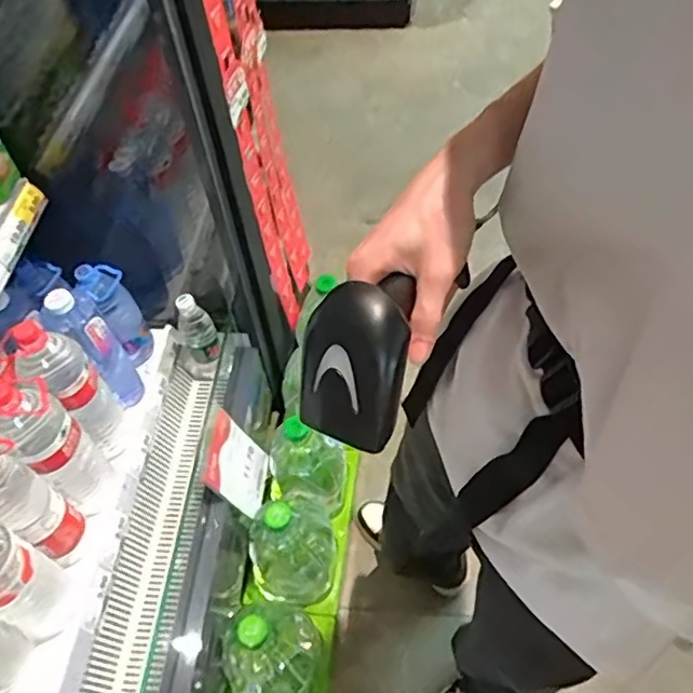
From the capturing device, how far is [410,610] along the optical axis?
4.238 feet

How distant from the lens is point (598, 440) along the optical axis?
0.345m

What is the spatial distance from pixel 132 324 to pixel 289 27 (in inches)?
78.15

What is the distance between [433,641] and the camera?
1263 millimetres

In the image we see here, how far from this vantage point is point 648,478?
0.309 meters

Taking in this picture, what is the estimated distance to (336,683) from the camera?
1.221 metres

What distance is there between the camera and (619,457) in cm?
32.9

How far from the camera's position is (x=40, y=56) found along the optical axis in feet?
3.306

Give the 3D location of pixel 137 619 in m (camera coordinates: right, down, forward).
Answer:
(-0.342, 0.447, 1.025)

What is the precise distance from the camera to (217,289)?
1269mm

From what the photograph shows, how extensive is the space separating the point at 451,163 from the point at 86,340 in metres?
0.811

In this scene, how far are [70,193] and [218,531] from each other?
2.143ft

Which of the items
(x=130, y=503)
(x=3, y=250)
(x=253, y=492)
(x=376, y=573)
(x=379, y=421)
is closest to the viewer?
(x=379, y=421)

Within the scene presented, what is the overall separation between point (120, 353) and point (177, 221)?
0.350 metres

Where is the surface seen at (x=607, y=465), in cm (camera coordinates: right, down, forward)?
(14.0, 6.4, 33.6)

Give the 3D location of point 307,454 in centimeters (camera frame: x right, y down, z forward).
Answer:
(-8.6, 23.8, 137.4)

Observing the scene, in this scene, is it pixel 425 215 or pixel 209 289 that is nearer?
pixel 425 215

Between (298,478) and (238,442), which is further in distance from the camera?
(298,478)

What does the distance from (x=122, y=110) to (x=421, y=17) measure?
1807 millimetres

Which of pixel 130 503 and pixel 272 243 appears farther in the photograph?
pixel 272 243

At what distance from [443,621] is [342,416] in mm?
1055

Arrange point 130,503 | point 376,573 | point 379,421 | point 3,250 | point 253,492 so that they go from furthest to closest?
point 376,573 → point 253,492 → point 130,503 → point 3,250 → point 379,421

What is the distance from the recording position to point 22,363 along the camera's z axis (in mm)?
947
